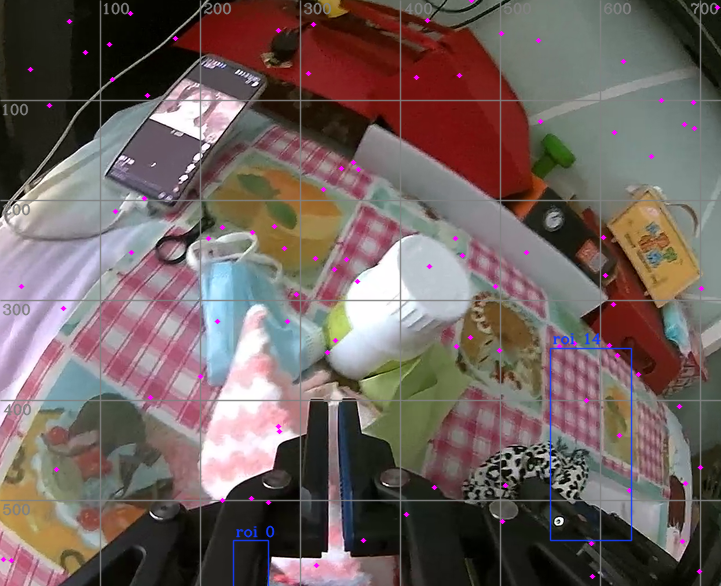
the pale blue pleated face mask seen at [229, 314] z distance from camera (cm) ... 19.7
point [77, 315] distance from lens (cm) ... 16.9
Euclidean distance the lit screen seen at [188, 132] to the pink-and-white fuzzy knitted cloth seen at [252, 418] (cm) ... 24.6
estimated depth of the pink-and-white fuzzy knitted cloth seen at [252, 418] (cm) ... 12.7
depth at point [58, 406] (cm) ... 13.8
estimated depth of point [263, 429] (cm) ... 12.4
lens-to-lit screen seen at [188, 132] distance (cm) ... 25.2
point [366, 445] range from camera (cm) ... 9.4
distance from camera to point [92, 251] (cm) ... 19.9
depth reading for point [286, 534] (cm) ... 6.3
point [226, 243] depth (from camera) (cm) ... 22.9
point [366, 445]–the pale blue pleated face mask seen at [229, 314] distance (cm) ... 13.3
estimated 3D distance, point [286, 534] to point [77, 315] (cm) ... 19.6
